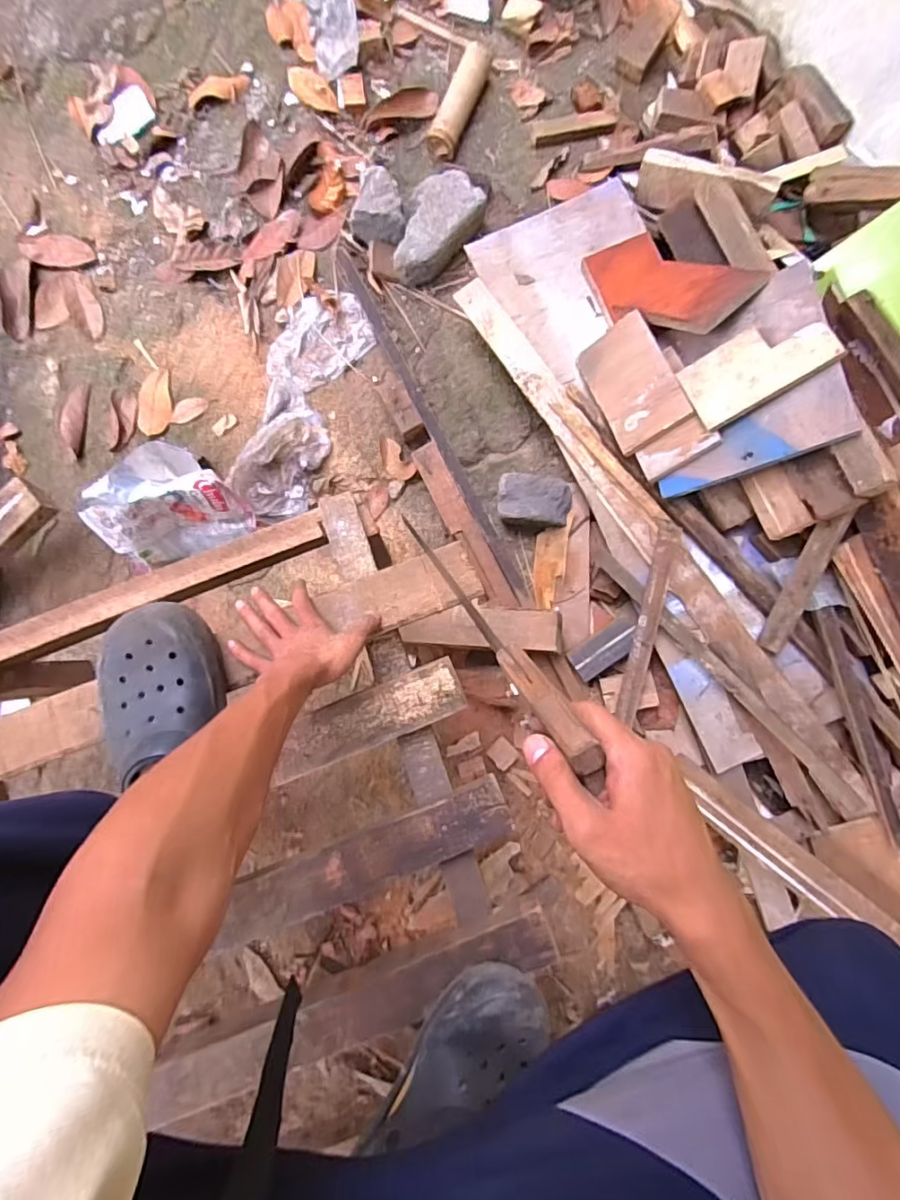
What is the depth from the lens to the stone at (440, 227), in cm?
92.5
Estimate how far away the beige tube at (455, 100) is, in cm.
95.0
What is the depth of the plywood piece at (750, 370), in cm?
73.6
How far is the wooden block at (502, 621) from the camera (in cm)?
85.0
